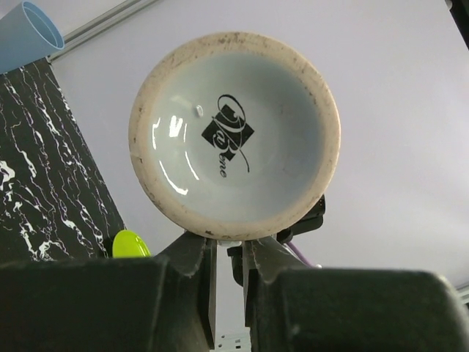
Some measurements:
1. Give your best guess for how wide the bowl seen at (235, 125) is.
approximately 67mm
